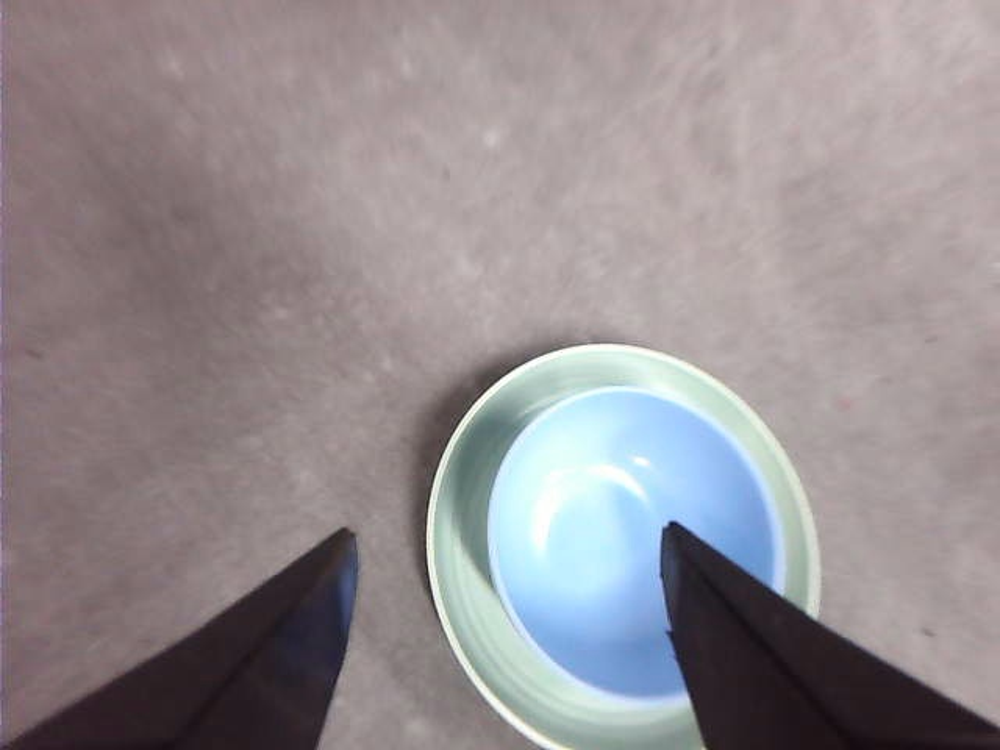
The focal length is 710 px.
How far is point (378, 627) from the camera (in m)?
0.322
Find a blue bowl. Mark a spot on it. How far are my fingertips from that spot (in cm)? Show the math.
Where the fingertips would meet: at (517, 546), depth ≈ 12.3 cm
Blue bowl: at (613, 464), depth ≈ 37.3 cm
Ahead = object depth - fingertip depth = 37.3 - 12.3 = 25.0 cm
Right of the fingertips ≈ 5.2 cm
Down from the fingertips ≈ 1.7 cm
Distance = √(ahead² + right² + down²) = √(25.0² + 5.2² + 1.7²) = 25.6 cm
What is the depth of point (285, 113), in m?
0.391
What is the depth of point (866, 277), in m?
0.468
